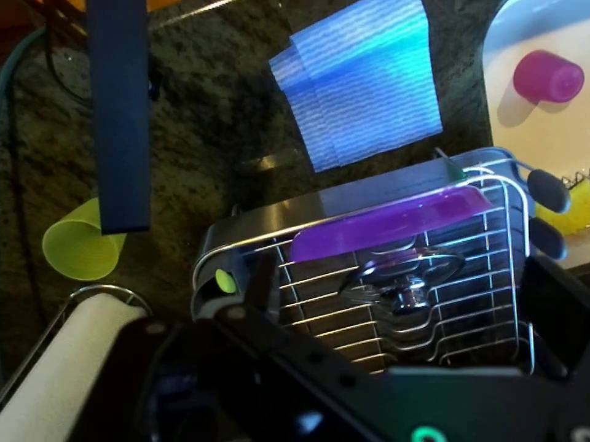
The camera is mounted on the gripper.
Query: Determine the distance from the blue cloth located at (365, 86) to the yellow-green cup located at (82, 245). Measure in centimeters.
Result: 35.8 cm.
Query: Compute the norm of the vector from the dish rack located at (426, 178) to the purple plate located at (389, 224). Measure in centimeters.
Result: 15.2 cm.
